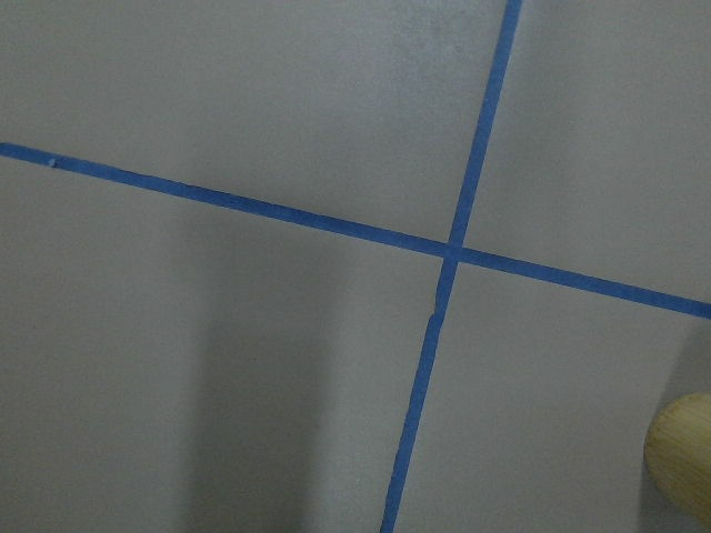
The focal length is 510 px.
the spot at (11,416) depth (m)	0.369
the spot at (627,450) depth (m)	0.348
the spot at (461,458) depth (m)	0.354
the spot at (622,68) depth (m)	0.344
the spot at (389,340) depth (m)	0.355
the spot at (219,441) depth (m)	0.362
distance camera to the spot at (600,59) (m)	0.345
